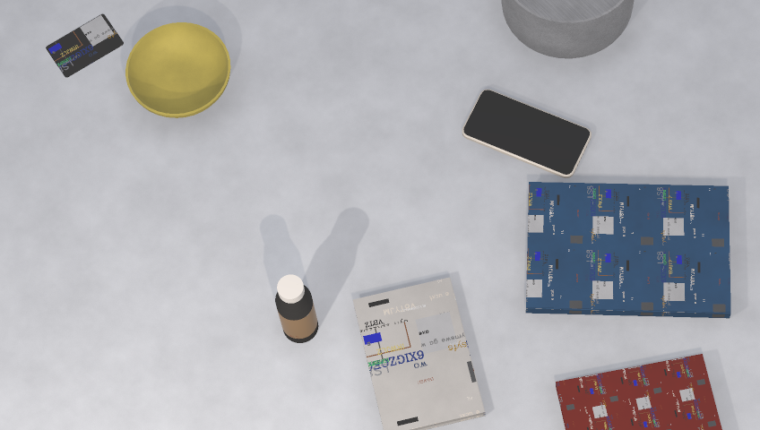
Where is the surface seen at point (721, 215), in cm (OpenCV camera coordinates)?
(40.5, 0.1, 247.9)

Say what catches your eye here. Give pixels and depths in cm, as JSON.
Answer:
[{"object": "bowl", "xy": [177, 70], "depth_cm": 261.5}, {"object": "bottle", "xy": [296, 309], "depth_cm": 237.4}]

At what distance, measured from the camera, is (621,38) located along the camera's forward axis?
2.602 meters

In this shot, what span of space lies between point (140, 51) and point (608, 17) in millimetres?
582

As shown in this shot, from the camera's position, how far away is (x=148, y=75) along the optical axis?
2.610 m

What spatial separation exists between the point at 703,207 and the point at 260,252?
531mm

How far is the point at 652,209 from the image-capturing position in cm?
248.8

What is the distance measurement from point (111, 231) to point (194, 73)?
23.2cm

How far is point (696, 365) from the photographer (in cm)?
240.7

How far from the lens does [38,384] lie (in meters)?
2.461

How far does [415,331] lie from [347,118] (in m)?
0.300

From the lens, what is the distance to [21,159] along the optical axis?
8.471ft

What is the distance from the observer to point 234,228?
252.7 cm

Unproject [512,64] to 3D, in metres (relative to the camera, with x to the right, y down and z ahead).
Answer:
(0.164, -0.186, 2.596)

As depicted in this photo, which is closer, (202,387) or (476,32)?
(202,387)

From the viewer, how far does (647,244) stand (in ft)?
8.104

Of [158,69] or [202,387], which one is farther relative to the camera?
[158,69]
